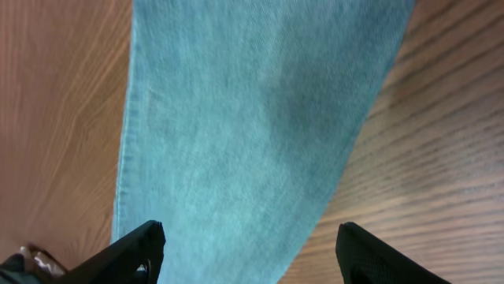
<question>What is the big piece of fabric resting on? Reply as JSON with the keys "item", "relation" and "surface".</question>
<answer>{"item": "blue fabric", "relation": "on", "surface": "brown wood-grain surface"}</answer>
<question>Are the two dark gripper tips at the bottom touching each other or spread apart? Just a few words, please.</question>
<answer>Spread apart</answer>
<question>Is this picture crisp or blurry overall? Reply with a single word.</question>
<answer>Blurry</answer>
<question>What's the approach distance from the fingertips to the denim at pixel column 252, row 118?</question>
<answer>11.0 cm.</answer>
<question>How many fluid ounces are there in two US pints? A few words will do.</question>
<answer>32 US fluid ounces</answer>
